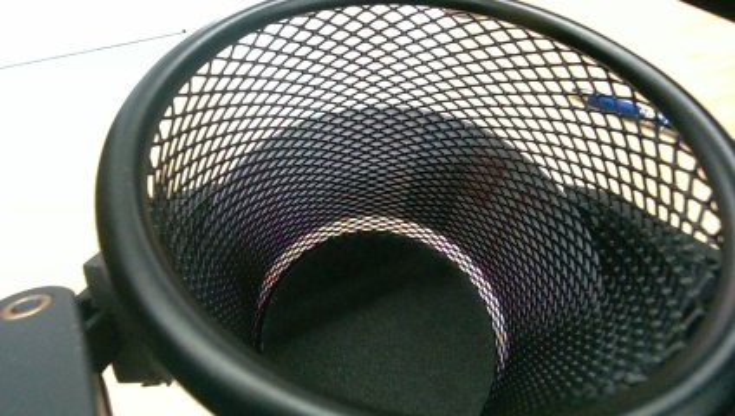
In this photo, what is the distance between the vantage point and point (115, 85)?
33.4 cm

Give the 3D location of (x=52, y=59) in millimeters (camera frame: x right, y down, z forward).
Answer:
(-304, -144, 362)

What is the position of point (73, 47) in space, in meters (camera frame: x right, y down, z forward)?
(-0.295, -0.162, 0.376)

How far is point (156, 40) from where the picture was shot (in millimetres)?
386

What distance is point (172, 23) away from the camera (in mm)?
411

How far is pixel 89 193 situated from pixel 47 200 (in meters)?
0.026

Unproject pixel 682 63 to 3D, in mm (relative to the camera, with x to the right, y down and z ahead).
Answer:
(304, -138, 357)

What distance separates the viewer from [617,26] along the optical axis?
40.5cm

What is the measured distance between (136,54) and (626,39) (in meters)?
0.501

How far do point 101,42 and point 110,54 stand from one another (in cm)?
3.1

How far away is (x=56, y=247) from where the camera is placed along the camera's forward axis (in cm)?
22.6

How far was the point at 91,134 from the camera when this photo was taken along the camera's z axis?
0.292m

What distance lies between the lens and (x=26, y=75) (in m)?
0.344

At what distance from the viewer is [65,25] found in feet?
1.335

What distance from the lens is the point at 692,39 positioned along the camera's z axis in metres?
0.386
